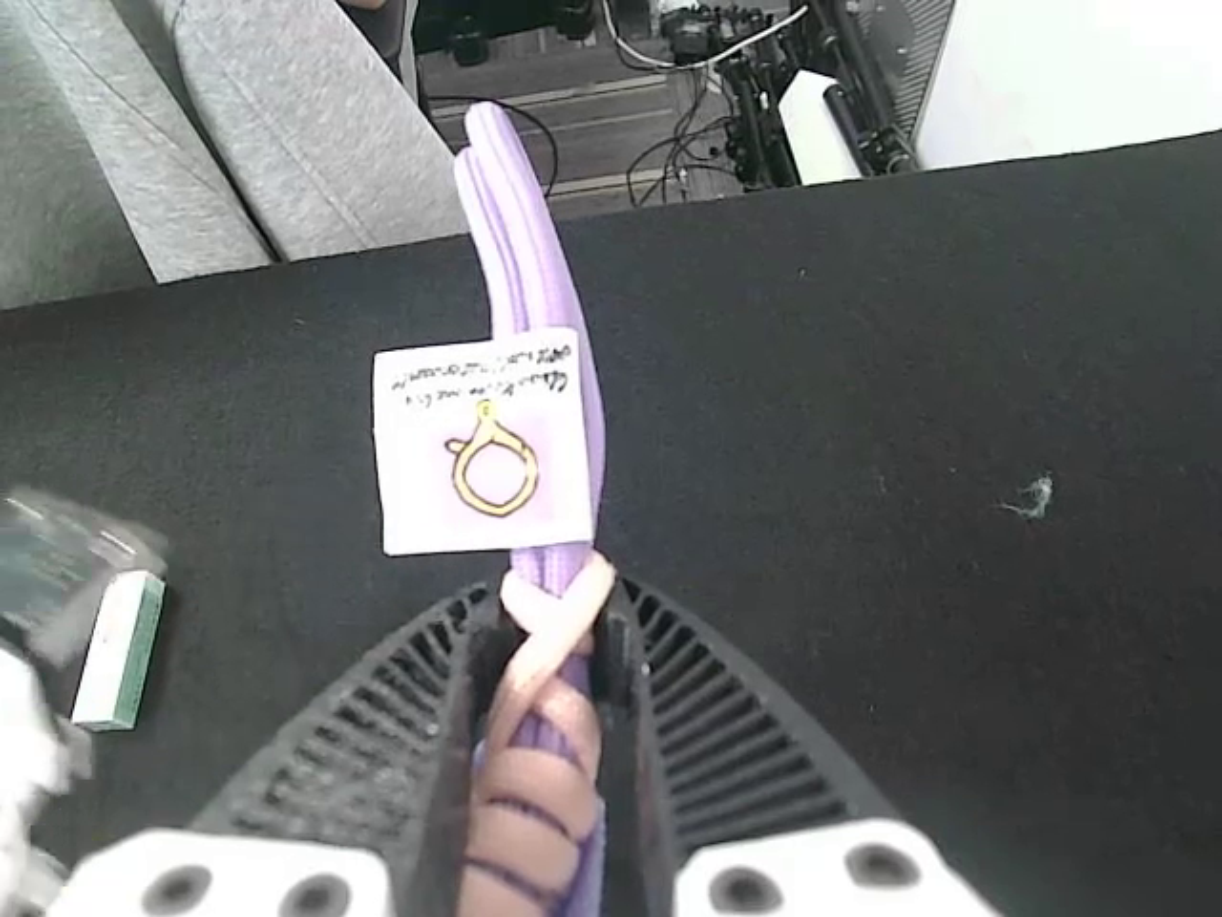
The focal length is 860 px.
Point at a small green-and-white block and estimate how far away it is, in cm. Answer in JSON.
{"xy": [117, 652], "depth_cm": 33.6}
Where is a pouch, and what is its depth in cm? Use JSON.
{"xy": [520, 230], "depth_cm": 13.8}
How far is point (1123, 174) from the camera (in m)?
0.391
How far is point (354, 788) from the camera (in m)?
0.091
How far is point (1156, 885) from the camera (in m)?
0.273
